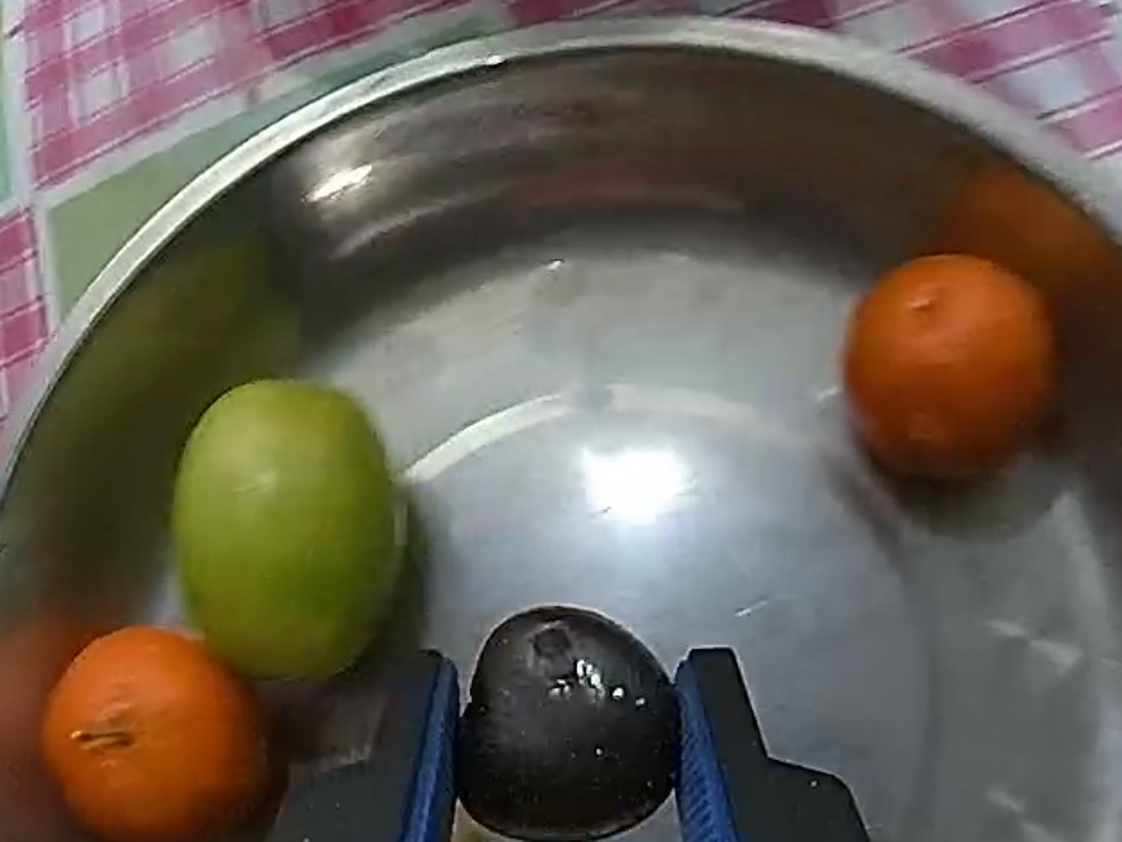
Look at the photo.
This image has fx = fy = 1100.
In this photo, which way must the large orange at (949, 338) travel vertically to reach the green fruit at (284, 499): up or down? down
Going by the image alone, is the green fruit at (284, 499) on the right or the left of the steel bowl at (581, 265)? left
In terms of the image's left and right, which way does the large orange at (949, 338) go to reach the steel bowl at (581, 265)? left
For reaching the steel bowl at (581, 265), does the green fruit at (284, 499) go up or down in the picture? up
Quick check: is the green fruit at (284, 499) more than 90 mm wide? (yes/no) No
